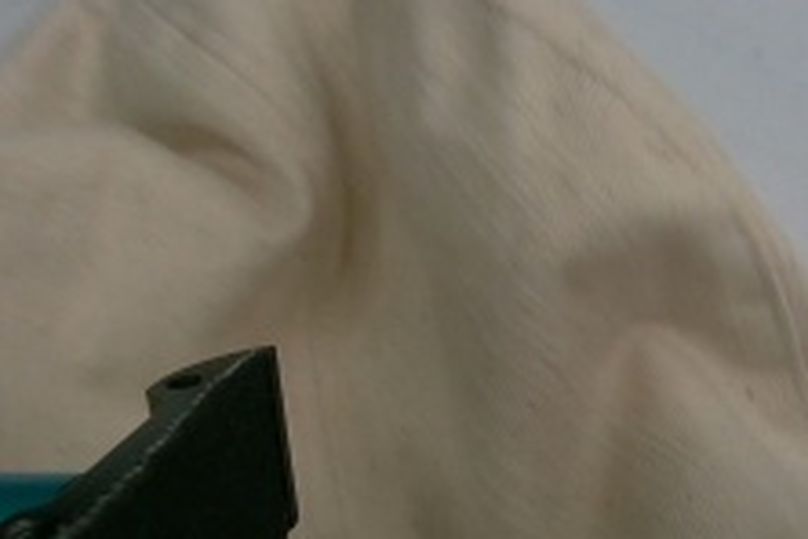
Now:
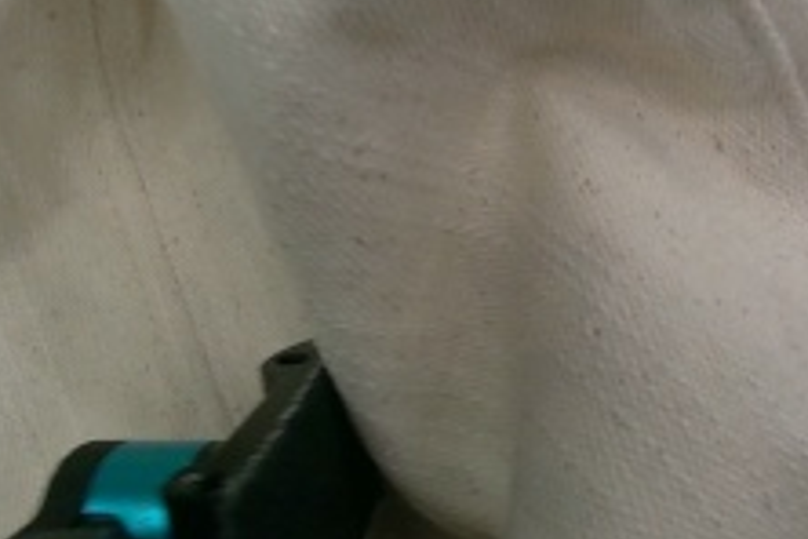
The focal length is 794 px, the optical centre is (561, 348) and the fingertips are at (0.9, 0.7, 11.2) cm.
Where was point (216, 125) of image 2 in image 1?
[373, 342]
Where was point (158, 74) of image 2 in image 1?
[341, 303]
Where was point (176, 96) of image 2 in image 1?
[350, 319]
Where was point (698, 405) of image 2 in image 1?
out of view
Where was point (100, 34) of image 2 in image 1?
[318, 272]
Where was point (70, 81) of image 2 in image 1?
[293, 300]
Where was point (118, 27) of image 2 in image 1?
[328, 269]
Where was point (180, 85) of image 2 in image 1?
[354, 312]
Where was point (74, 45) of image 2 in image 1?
[304, 277]
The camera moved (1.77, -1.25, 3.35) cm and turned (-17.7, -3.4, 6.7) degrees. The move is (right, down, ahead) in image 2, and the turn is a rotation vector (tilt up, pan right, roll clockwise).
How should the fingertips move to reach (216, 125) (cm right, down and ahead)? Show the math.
Same point in image 1: (373, 342)
Lens distortion: small
Corrected for the turn = (373, 342) rotated by (17.7, 3.4, -6.7) degrees = (401, 111)
Shift in x = 401 − 216 = 185 px
Pixels from centre = 401 − 561 = -160 px
Depth = (focal length × move right − pixels from centre × move ahead) / shift = (794 × 1.77 − (-160) × 3.35) / 185 = (1405.38 − (-536)) / 185 = 1941.38 / 185 = 10.5 cm
Right of the camera = (x − centre x) × depth / focal length = (216 − 561) × 10.5 / 794 = -4.6 cm
Down from the camera = (y − centre y) × depth / focal length = (125 − 348) × 10.5 / 794 = -2.9 cm
Offset = (right, down, depth) − fingertips = (-4.6, -2.9, 10.5) − (0.9, 0.7, 11.2) = (-5.5, -3.6, -0.7) cm
Between the fingers? no
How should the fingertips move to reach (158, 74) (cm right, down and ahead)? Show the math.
Same point in image 1: (341, 303)
Lens distortion: small
Corrected for the turn = (341, 303) rotated by (17.7, 3.4, -6.7) degrees = (360, 73)
Shift in x = 360 − 158 = 202 px
Pixels from centre = 360 − 561 = -201 px
Depth = (focal length × move right − pixels from centre × move ahead) / shift = (794 × 1.77 − (-201) × 3.35) / 202 = (1405.38 − (-673.35)) / 202 = 2078.73 / 202 = 10.3 cm
Right of the camera = (x − centre x) × depth / focal length = (158 − 561) × 10.3 / 794 = -5.2 cm
Down from the camera = (y − centre y) × depth / focal length = (74 − 348) × 10.3 / 794 = -3.6 cm
Offset = (right, down, depth) − fingertips = (-5.2, -3.6, 10.3) − (0.9, 0.7, 11.2) = (-6.1, -4.3, -0.9) cm
Between the fingers? no
